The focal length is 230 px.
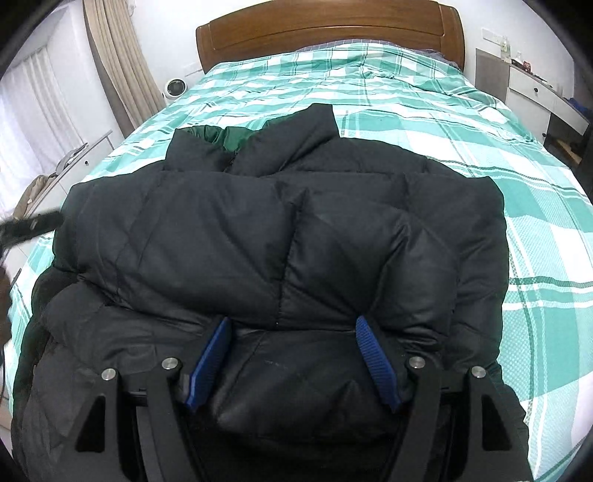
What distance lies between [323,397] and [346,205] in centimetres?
9.2

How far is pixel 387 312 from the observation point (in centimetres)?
10.1

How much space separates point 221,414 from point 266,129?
26.1 centimetres

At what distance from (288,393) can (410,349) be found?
0.060 metres

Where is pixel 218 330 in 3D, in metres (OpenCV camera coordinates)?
(-0.032, 0.033, 0.095)

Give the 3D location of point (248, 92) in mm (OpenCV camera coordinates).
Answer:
(-162, -625, 694)

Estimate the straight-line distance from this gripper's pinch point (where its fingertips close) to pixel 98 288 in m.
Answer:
0.161

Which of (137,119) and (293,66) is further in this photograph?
(137,119)

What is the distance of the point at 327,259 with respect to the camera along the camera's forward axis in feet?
0.350

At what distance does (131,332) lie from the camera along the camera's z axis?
11.1cm

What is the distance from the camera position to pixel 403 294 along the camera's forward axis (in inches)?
3.78

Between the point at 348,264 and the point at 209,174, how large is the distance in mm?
108

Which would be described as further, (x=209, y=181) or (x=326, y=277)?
(x=209, y=181)

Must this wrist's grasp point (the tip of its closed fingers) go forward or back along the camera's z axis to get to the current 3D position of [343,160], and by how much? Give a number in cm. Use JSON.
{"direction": "forward", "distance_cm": 5.5}

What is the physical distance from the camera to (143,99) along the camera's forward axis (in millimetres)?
1383

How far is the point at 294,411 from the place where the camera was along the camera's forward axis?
0.075 m

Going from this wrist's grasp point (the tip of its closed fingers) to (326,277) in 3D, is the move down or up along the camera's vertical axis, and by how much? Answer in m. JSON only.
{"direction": "up", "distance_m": 0.027}

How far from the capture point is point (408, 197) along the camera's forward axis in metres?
0.131

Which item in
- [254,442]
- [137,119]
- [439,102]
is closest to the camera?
[254,442]

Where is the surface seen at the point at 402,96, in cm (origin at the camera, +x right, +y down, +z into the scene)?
(29.6, -42.9, 44.5)

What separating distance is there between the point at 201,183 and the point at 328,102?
467 mm

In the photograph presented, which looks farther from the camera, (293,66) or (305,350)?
(293,66)

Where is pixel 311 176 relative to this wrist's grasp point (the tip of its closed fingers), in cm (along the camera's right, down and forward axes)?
(1.4, -9.5, 3.0)

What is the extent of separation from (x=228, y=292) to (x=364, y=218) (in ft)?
0.255

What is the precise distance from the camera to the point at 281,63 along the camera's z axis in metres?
0.861

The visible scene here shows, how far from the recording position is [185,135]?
25.3 cm

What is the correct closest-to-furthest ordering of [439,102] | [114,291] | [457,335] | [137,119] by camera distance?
[457,335]
[114,291]
[439,102]
[137,119]
